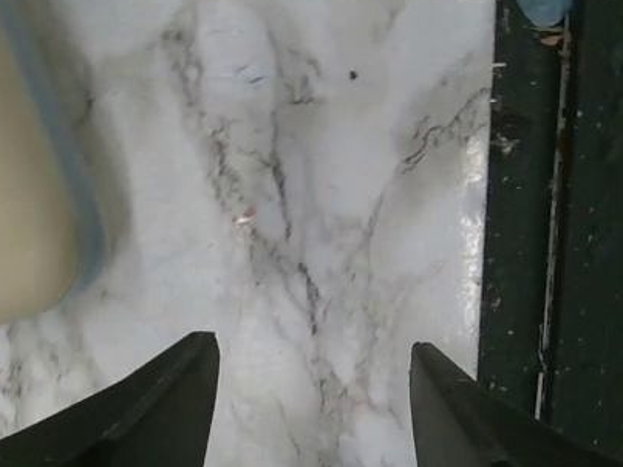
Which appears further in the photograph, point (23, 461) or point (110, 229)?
point (110, 229)

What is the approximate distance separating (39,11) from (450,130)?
6.04 inches

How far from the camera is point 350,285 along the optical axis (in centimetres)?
23.9

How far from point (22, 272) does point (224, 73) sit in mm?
98

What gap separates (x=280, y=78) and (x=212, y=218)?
58mm

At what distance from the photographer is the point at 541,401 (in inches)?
9.72

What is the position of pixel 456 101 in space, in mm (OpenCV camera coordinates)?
(53, -48, 224)

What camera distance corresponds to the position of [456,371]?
0.378ft

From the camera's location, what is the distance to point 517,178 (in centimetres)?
23.1

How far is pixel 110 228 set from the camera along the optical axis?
23.8 cm

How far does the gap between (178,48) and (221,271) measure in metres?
0.083

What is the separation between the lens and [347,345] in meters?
0.244

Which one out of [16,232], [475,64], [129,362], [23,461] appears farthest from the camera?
[129,362]

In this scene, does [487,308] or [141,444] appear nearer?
[141,444]

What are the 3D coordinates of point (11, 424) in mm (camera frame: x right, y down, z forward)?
(-128, 82, 257)

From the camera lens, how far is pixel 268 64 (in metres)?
0.224

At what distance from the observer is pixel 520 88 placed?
0.225 m

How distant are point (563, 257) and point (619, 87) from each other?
6.6 centimetres

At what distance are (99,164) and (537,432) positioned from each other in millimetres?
194

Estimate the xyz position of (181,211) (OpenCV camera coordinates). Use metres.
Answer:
(-0.050, -0.008, 0.236)

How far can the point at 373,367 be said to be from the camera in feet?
0.805

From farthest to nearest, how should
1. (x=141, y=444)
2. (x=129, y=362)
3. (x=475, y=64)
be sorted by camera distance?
1. (x=129, y=362)
2. (x=475, y=64)
3. (x=141, y=444)
